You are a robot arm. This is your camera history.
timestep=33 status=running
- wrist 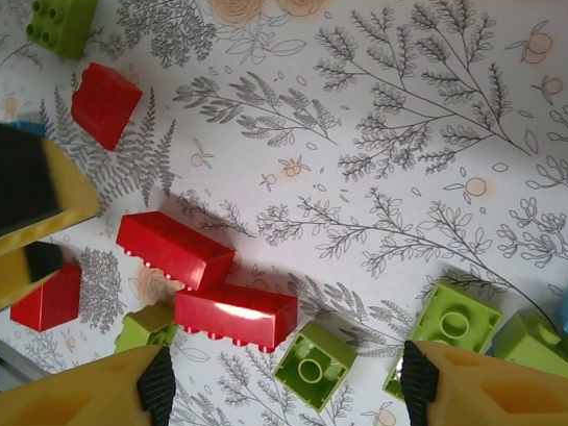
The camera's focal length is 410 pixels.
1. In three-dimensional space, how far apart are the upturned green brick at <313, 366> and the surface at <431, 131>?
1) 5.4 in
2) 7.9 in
1
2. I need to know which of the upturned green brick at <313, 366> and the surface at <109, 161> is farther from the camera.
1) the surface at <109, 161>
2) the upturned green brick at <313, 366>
1
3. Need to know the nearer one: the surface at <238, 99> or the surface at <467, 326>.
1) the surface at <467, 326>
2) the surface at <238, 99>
1
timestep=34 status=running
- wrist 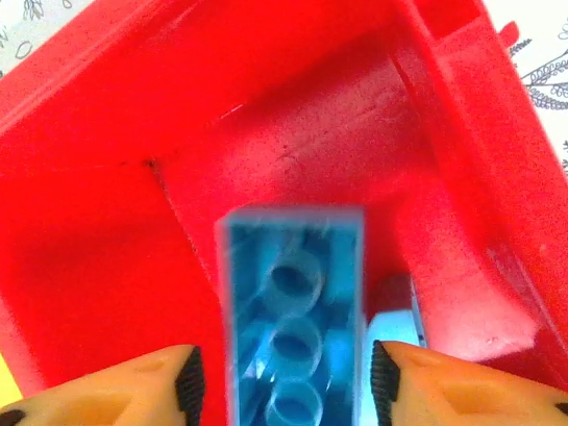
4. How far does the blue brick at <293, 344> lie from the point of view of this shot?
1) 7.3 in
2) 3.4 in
2
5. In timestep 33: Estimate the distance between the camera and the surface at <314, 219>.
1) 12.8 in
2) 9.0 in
2
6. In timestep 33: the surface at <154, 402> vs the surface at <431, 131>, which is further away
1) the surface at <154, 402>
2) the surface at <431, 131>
2
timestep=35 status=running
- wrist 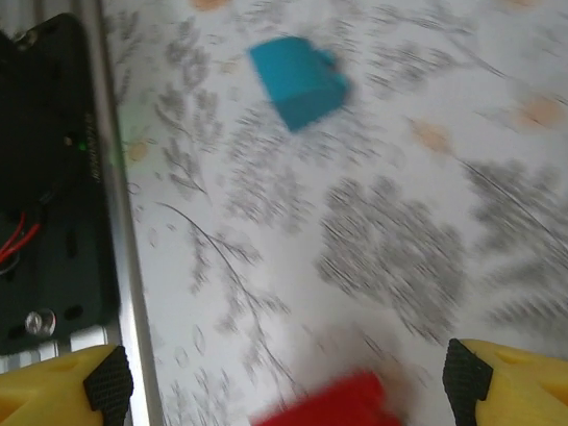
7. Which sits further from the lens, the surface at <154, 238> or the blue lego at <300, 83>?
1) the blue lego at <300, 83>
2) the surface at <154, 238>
2
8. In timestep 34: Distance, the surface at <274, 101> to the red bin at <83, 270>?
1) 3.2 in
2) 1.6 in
1
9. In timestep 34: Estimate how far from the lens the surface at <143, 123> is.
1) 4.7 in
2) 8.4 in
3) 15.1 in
1
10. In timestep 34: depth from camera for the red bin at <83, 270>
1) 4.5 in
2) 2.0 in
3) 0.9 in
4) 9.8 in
1
